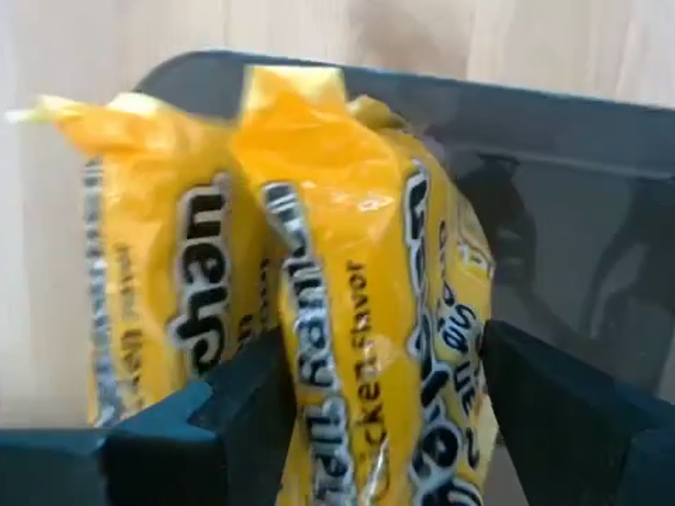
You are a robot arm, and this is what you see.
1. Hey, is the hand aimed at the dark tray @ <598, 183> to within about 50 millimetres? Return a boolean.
false
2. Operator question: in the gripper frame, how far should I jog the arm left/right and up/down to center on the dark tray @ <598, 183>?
right: 85 millimetres, then up: 23 millimetres
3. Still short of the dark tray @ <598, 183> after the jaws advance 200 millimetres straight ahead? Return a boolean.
false
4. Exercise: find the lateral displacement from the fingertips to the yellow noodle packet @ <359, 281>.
left: 8 millimetres
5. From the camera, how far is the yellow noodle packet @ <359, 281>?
78 millimetres
